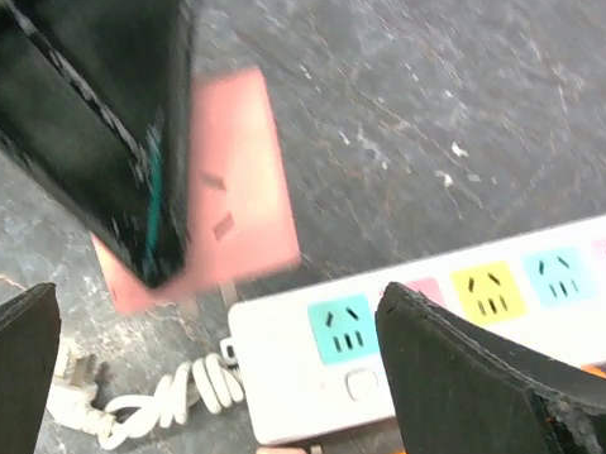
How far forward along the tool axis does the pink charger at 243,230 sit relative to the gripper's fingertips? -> 21 mm
